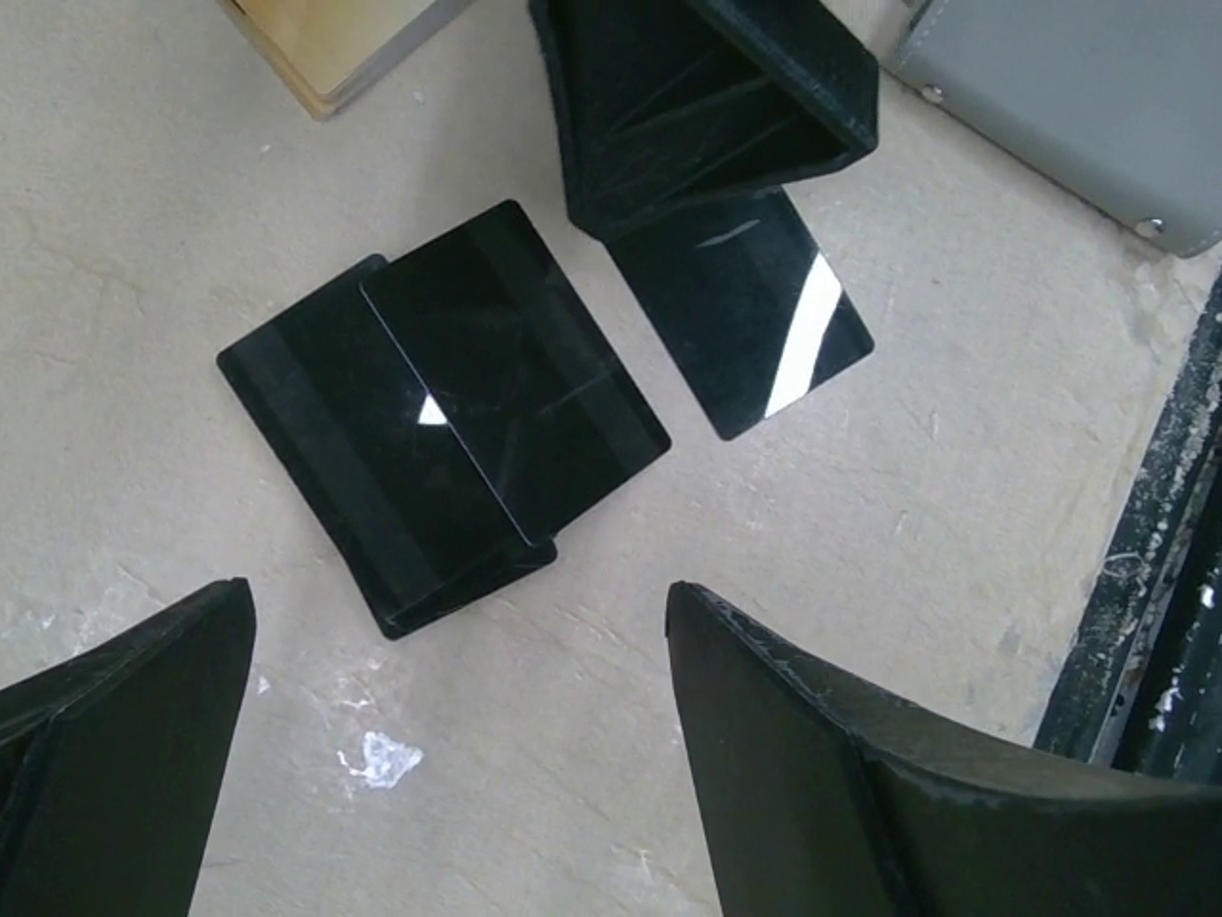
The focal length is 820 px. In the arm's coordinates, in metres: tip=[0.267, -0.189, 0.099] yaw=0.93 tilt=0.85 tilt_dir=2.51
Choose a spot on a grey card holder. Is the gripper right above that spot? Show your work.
Grey card holder: pixel (1131, 90)
Going straight down, the gripper lands at: (472, 558)
Offset right in the picture: about 0.183 m
Offset up in the picture: about 0.130 m
Picture right, in the arm's axes = (cos(yaw), sin(yaw)) = (cos(0.93), sin(0.93)) = (0.598, 0.802)
Picture up, in the arm's axes = (-sin(yaw), cos(yaw)) = (-0.802, 0.598)
Move = offset right * picture right + offset up * picture up = 0.183 * (0.598, 0.802) + 0.130 * (-0.802, 0.598) = (0.005, 0.225) m
New position = tip + move = (0.267, -0.189) + (0.005, 0.225) = (0.272, 0.036) m
Length of the move = sqrt(0.005^2 + 0.225^2) = 0.225 m
Lined up (within 0.02 m)? 0.225 >= 0.02, so no
